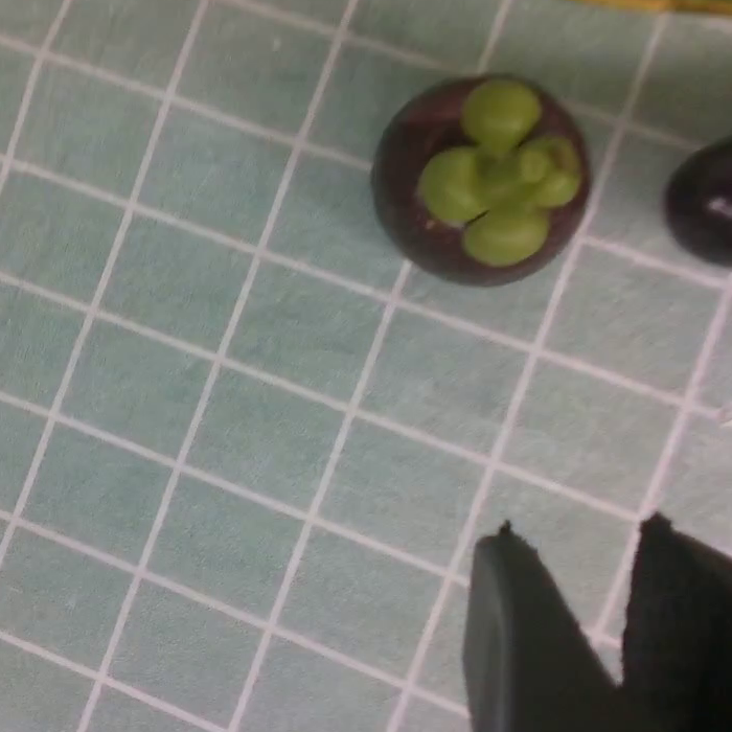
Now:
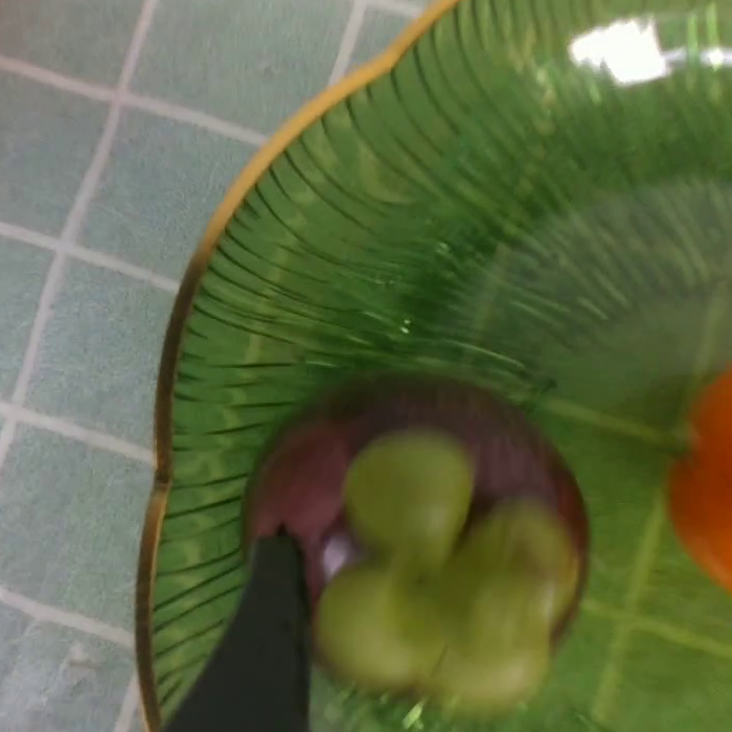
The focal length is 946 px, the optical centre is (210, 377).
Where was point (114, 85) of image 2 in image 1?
out of view
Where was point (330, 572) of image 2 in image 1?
moved
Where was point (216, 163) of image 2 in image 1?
out of view
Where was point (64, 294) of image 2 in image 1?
out of view
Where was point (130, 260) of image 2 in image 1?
out of view
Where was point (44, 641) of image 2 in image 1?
out of view
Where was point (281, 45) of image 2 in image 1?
out of view
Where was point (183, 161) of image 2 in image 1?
out of view
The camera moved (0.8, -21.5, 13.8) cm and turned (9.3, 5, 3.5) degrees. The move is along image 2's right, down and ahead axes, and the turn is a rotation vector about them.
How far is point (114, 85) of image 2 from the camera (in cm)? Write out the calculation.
Same point in image 1: out of view, so can't triangulate
Depth by eye ≈ 23.4 cm
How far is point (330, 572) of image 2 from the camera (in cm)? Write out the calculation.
Same point in image 1: it moved, so can't triangulate
Depth by eye ≈ 12.4 cm
